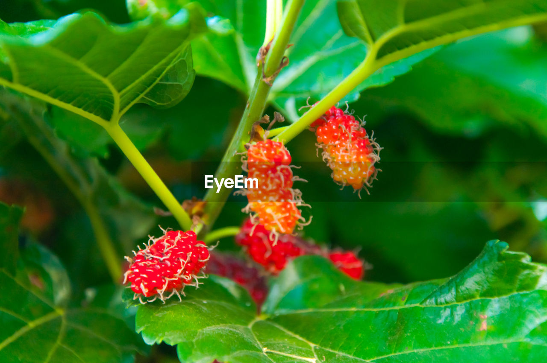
> Estimate the unripe mulberry at (x=272, y=187)'s real width, not how big it looks in the image. In cm, please.
That'd be about 1.3 centimeters.
> Let me know the length of the unripe mulberry at (x=272, y=187). In cm, please.
It comes to about 2.4 centimeters.
> What's the distance from my viewpoint to the unripe mulberry at (x=272, y=187), in cm?
It's roughly 16.1 centimeters from the lens.
